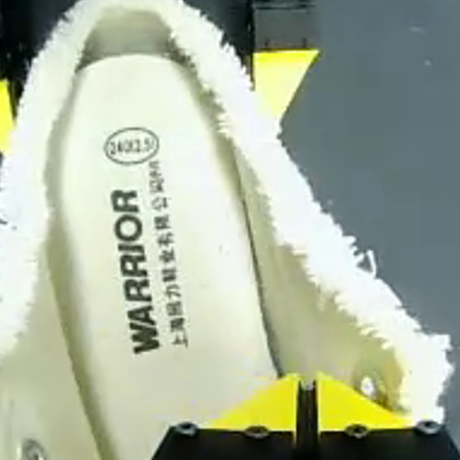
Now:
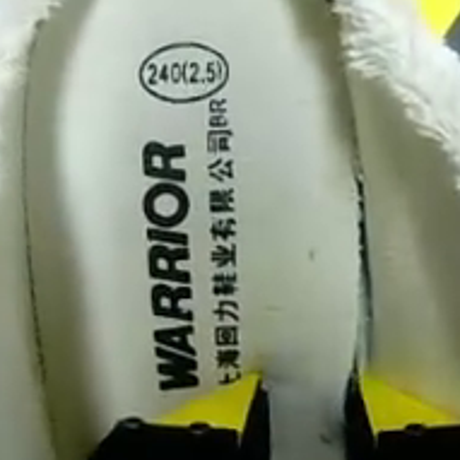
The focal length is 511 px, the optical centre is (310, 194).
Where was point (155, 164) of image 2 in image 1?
[119, 204]
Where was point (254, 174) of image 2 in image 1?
[180, 204]
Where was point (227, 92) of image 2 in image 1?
[159, 156]
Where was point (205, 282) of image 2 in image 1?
[157, 275]
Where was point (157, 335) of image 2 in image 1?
[130, 314]
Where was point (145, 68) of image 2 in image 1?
[108, 144]
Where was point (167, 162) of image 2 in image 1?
[126, 201]
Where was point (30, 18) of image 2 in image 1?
[53, 122]
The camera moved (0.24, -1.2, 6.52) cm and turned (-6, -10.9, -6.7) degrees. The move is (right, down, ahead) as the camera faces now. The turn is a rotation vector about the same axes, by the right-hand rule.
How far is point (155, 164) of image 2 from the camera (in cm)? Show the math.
Match in image 1: (119, 204)
Lens distortion: too large to triangulate
Depth by eye ≈ 9.4 cm
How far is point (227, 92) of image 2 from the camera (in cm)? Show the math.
Match in image 1: (159, 156)
Lens distortion: too large to triangulate
Depth by eye ≈ 9.6 cm
